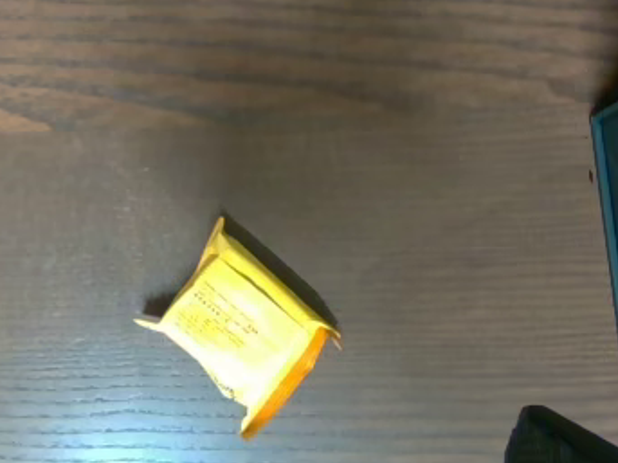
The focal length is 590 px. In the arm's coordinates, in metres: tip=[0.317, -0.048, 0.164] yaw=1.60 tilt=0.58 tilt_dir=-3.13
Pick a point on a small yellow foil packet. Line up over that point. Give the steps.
Small yellow foil packet: pixel (238, 321)
Going straight down, the gripper lands at: (226, 353)
Gap right in the picture ≈ 0.005 m
Gap up in the picture ≈ 0.013 m
Picture right, in the arm's axes = (cos(yaw), sin(yaw)) = (cos(1.60), sin(1.60)) = (-0.029, 1.000)
Picture up, in the arm's axes = (-sin(yaw), cos(yaw)) = (-1.000, -0.029)
Move = gap right * picture right + gap up * picture up = 0.005 * (-0.029, 1.000) + 0.013 * (-1.000, -0.029) = (-0.013, 0.005) m
Goal = tip + move = (0.317, -0.048) + (-0.013, 0.005) = (0.304, -0.043) m
Length of the move = sqrt((-0.013)^2 + 0.005^2) = 0.014 m
Lined up before the move (within 0.02 m)? 0.014 < 0.02, so yes
